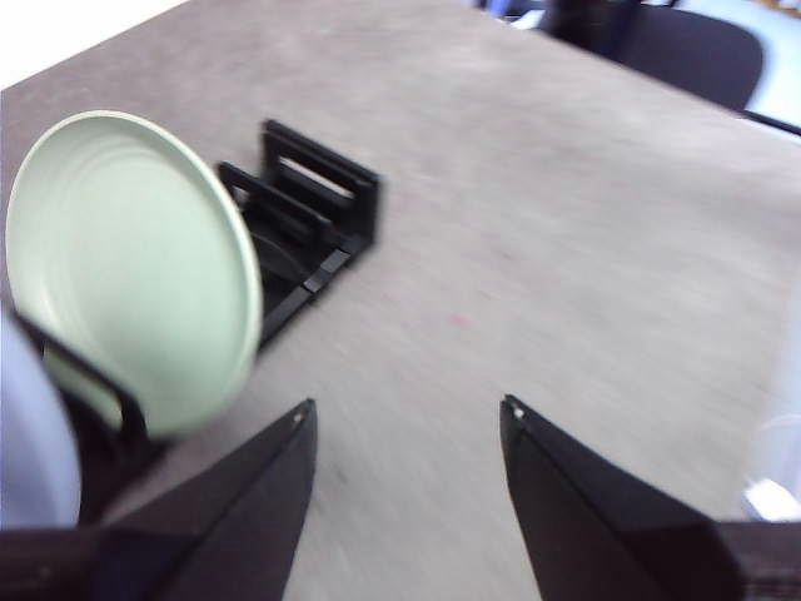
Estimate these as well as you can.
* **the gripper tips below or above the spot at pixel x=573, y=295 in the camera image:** below
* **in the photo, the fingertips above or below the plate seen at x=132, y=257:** below
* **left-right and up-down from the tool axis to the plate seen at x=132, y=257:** 0.170m to the left / 0.025m down
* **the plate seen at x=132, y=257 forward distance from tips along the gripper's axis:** 0.223m
